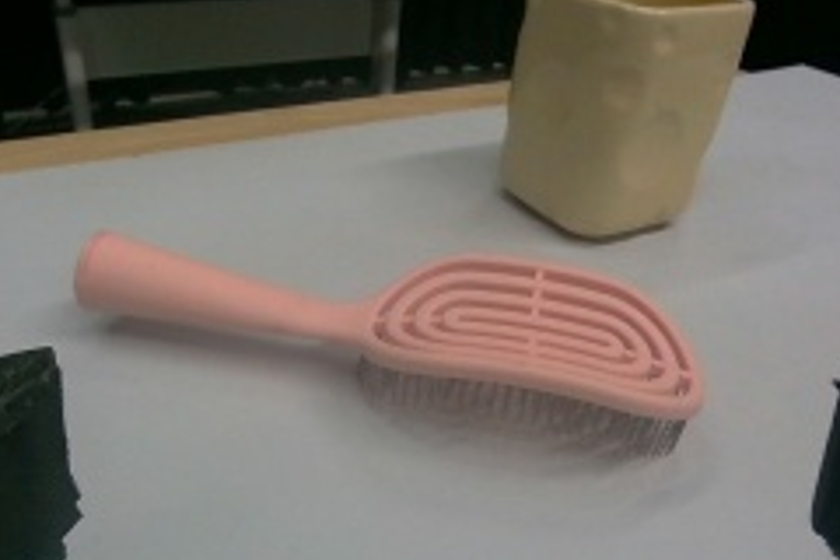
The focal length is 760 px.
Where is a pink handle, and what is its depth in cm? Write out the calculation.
Location: (141, 281)
Edge pixels: (77, 263), (356, 346)
Apparent span = √((356 - 77)² + (346 - 263)²) = 291 px
Real span ≈ 10.5 cm
Distance from the camera = focal length · real span / apparent span = 760 · 10.5 / 291 = 27.4 cm
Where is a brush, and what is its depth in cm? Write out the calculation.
Location: (516, 344)
Edge pixels: (82, 252), (702, 385)
Apparent span = √((702 - 82)² + (385 - 252)²) = 634 px
Real span ≈ 21.8 cm
Distance from the camera = focal length · real span / apparent span = 760 · 21.8 / 634 = 26.1 cm
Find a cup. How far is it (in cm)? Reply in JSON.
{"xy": [631, 29], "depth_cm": 31.6}
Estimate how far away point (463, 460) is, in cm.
25.2
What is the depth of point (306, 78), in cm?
218.7
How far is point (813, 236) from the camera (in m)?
0.403
